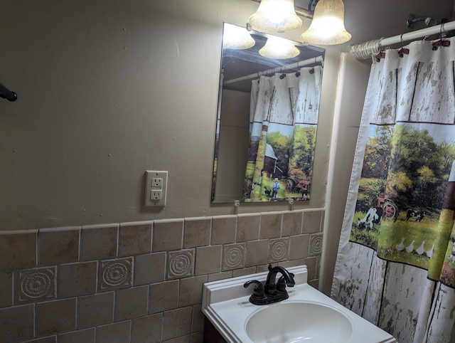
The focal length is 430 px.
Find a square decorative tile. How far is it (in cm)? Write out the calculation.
Pixel: (35, 285)
Opposite edges: (14, 292), (56, 277)
Size in pixels = √((56 − 14)² + (292 − 277)²) = 45 px
Physical size ≈ 11.0 cm
Distance = focal length × physical size / size in pixels = 430 × 11.0 / 45 = 105.1 cm
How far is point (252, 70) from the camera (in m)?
1.302
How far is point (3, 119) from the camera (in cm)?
101.0
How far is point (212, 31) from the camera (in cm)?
121.6
